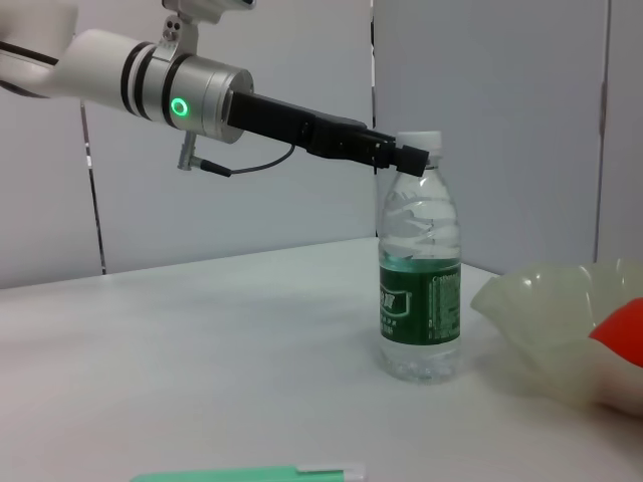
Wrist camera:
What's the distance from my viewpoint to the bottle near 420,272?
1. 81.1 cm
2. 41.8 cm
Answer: 2
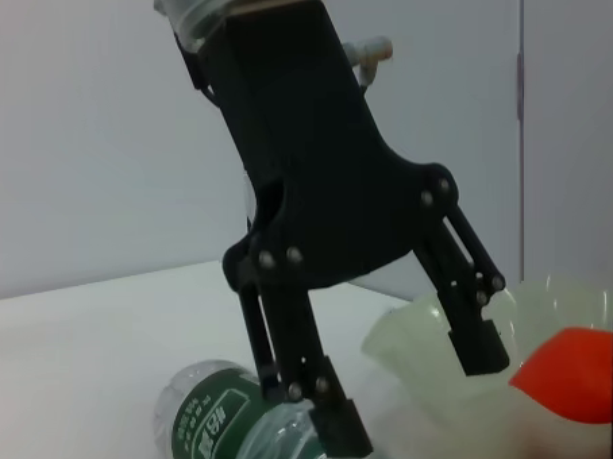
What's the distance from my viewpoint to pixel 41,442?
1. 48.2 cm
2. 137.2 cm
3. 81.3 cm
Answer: 1
